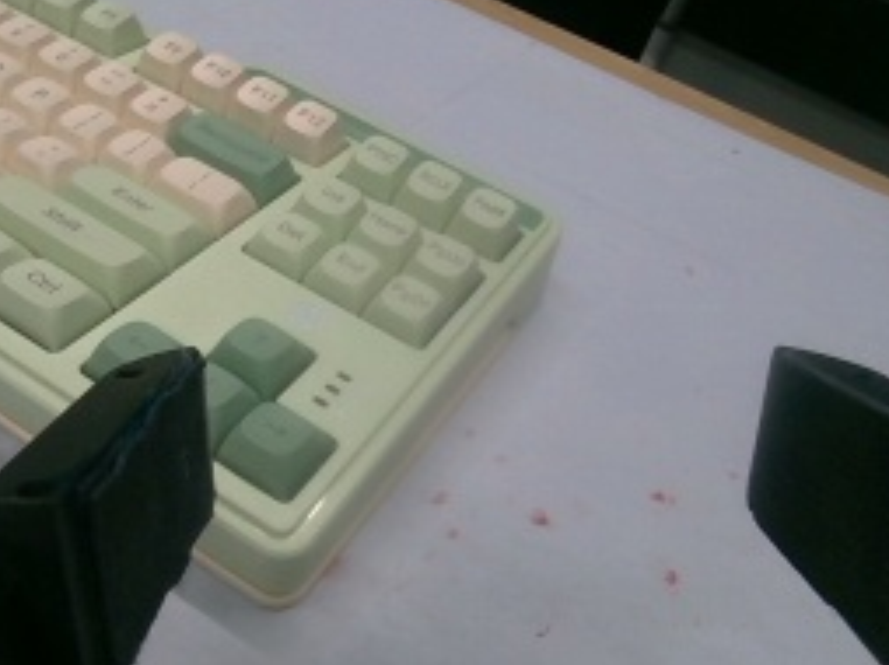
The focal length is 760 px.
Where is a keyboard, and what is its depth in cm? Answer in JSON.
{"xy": [64, 194], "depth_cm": 20.3}
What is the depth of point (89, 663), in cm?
6.8
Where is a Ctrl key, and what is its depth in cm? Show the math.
Pixel: (43, 302)
Edges: (2, 274), (86, 330)
Apparent span = √((86 − 2)² + (330 − 274)²) = 101 px
Actual span ≈ 2.3 cm
Distance = focal length × actual span ÷ apparent span = 760 × 2.3 ÷ 101 = 17.3 cm
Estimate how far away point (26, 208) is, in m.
0.190
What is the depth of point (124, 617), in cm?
7.3
